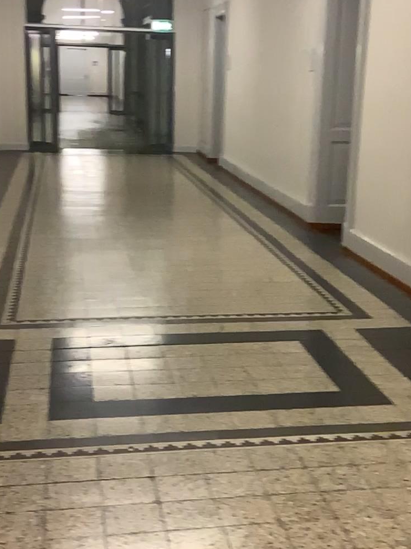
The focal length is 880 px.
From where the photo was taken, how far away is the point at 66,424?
383 cm

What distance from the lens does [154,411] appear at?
3.99 metres

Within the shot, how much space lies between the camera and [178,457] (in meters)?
3.54

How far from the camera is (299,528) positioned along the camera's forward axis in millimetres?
2992

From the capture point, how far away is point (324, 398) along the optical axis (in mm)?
4157

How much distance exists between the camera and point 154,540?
2.91 metres

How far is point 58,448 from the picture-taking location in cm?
358

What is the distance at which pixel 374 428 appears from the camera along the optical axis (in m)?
3.84
